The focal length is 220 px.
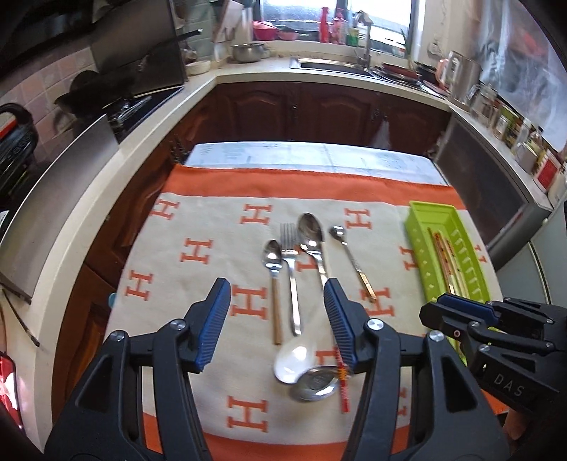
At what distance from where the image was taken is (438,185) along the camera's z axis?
0.40 metres

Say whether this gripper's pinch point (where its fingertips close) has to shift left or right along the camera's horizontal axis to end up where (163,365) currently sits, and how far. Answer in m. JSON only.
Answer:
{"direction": "left", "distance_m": 0.038}

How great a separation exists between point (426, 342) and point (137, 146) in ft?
1.55

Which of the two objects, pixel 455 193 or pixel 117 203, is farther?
pixel 455 193

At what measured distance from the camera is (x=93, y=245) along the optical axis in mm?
259

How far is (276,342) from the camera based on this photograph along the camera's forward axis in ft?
0.73

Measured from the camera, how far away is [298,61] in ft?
2.95

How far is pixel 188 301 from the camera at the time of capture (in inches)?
9.94

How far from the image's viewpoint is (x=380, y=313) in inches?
9.53

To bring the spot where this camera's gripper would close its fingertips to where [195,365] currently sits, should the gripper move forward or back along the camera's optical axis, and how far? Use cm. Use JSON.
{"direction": "back", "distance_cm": 6.8}

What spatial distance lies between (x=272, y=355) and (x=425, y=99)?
1.04m

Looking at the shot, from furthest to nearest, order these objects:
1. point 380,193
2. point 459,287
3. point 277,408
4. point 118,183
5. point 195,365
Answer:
point 380,193, point 118,183, point 459,287, point 277,408, point 195,365

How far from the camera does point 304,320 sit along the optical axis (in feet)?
0.80

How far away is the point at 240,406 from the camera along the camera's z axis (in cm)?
17.3

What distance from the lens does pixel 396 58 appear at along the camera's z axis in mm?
918

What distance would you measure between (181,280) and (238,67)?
92.7 cm

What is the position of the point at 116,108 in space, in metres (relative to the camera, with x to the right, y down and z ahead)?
(-0.500, -0.353, 0.463)

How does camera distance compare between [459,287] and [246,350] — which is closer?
[246,350]

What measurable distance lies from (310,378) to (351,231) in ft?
0.72

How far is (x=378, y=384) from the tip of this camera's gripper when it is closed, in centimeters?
9.0

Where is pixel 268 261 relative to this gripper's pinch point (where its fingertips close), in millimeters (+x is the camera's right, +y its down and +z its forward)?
(-12, 17, 160)

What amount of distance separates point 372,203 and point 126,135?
53.6 centimetres

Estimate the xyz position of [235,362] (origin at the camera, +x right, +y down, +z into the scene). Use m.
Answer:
(-0.048, 0.157, 0.207)

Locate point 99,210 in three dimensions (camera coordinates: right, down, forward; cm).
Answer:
(-27.9, -2.0, 25.5)

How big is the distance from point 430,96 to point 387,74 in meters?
0.25

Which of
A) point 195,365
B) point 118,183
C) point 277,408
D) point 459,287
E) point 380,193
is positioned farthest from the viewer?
point 380,193

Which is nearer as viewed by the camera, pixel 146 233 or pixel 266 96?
pixel 146 233
